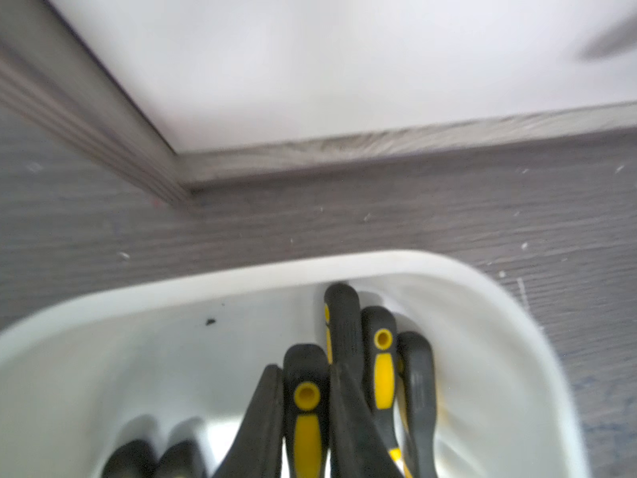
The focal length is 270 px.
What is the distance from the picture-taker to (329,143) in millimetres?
114

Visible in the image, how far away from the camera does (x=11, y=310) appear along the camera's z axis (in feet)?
0.338

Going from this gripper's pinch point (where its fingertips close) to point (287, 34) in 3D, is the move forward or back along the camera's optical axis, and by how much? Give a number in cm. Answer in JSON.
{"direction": "back", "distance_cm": 3.8}

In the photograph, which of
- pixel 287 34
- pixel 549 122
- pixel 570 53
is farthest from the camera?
pixel 549 122

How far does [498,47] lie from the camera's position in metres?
0.080

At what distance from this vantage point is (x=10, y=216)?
0.105 m

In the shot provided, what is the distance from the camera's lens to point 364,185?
0.450 ft

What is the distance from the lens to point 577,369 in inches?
6.17

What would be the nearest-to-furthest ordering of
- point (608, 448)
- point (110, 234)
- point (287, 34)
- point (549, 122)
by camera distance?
point (287, 34), point (110, 234), point (549, 122), point (608, 448)

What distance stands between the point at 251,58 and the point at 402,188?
100mm

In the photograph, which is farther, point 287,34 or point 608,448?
point 608,448

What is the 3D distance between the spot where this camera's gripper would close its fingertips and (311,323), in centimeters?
2.7

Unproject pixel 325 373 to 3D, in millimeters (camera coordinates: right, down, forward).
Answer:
(2, 37, 79)

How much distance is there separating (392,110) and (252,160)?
0.191ft

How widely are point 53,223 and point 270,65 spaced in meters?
0.116

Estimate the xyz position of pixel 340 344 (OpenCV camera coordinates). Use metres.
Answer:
(0.008, 0.038, 0.106)

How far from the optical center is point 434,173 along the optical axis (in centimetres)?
14.6

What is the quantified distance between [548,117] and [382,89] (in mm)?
104

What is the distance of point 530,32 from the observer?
0.076 meters

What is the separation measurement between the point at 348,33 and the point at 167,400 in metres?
0.136

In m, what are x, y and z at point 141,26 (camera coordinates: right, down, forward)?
(-0.034, -0.039, 0.048)

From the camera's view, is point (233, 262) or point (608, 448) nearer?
point (233, 262)

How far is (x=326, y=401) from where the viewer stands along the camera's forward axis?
0.251 ft

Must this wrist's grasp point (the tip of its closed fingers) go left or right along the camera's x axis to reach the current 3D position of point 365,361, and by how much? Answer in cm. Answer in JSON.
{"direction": "right", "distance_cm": 2.4}

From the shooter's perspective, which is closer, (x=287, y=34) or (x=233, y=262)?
(x=287, y=34)

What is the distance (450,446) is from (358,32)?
0.145 meters

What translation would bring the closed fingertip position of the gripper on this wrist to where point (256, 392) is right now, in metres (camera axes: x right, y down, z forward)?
(-0.013, -0.004, -0.016)
